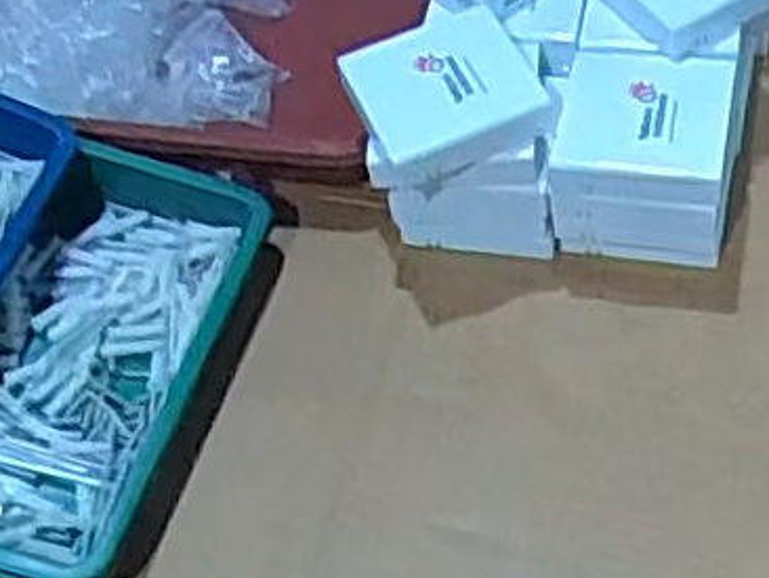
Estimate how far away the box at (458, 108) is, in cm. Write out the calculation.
Endpoints: (363, 122), (529, 60)
True span ~ 9.1 cm
Span in the image = sqrt((529 - 363)**2 + (122 - 60)**2) = 177 px
Focal length ~ 1270 px
Distance from the camera = focal length * true span / span in the image = 1270 * 9.1 / 177 = 65.3 cm
